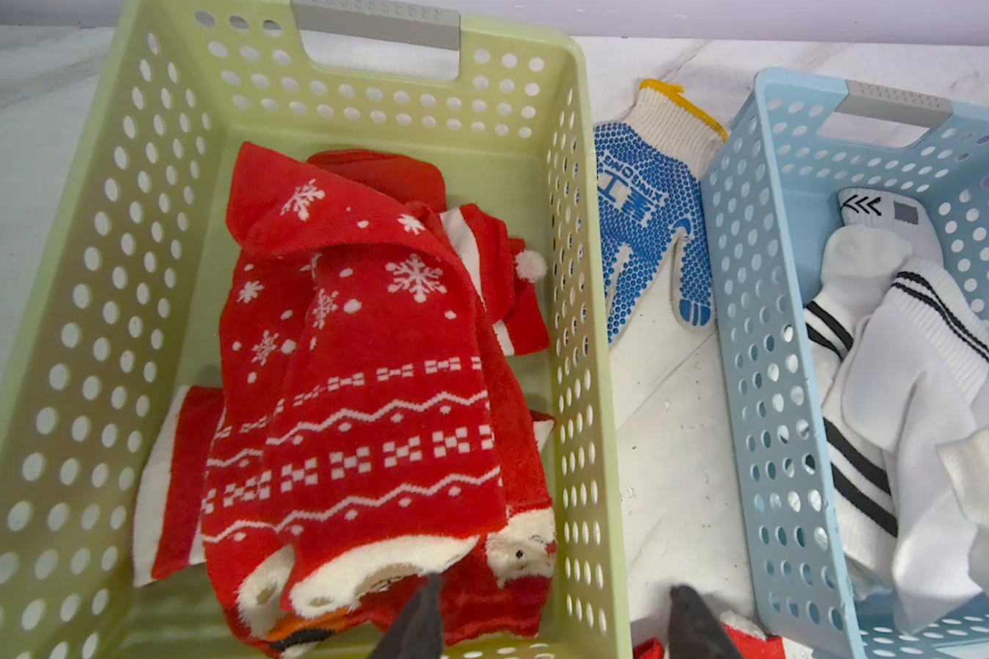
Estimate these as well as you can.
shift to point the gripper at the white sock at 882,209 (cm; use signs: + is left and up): -23.5, 0.2
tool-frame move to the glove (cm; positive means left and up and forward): -6.8, 4.2, 30.6
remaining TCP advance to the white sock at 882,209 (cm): 29.8
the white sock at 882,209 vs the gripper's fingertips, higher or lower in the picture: higher
